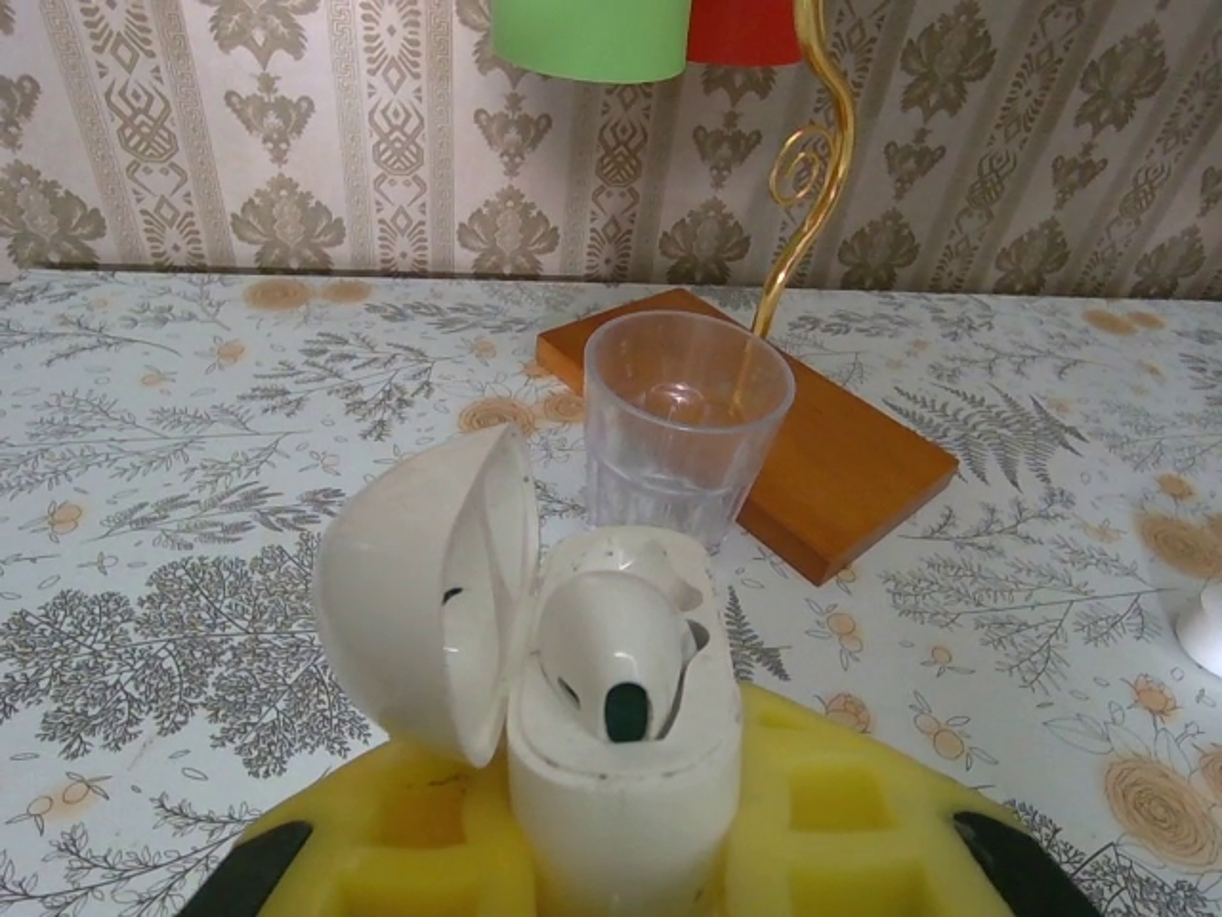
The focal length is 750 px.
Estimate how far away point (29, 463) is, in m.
0.332
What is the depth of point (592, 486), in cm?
31.8
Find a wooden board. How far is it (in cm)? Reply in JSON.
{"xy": [850, 449], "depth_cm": 38.7}
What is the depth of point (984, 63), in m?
0.494
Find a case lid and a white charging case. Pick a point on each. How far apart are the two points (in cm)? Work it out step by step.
Case lid: at (430, 593), depth ≈ 5.6 cm
White charging case: at (621, 774), depth ≈ 5.5 cm
Offset across the image ≈ 2.0 cm
Depth offset = 5.6 − 5.5 = 0.1 cm
Straight-line distance = √(offset across the image² + depth offset²) = √(2.0² + 0.1²) = 2.0 cm
